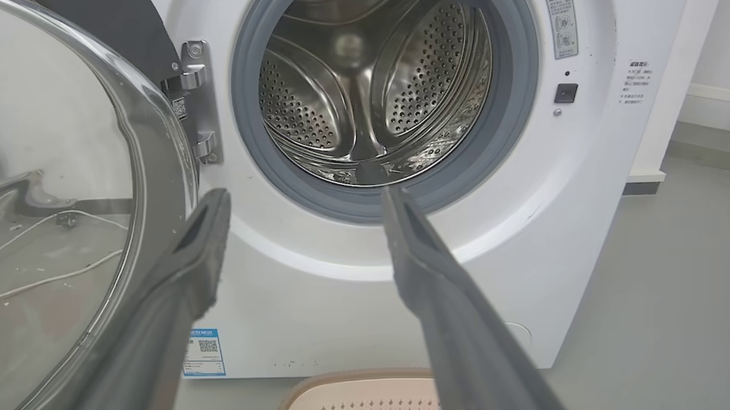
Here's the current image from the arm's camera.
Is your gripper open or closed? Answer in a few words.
It is open
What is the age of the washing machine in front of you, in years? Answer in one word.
Unknown
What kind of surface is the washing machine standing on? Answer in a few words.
A smooth grey floor
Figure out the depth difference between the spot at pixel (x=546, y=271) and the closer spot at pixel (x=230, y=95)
approx. 6.2 in
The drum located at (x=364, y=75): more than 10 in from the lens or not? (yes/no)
yes
